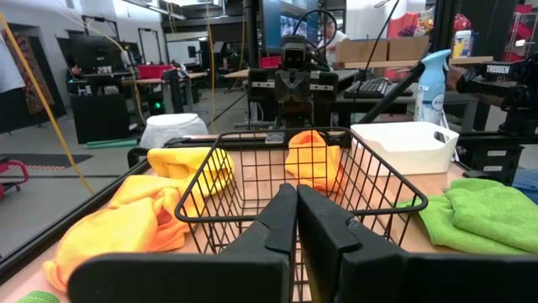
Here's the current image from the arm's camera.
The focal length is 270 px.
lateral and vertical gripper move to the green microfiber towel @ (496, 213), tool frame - right: 29.3 centimetres / down: 14.4 centimetres
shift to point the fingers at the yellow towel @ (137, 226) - left: 18.5 centimetres / down: 15.3 centimetres
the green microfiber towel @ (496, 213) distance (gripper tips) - 39.4 centimetres
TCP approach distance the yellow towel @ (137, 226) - 20.1 centimetres
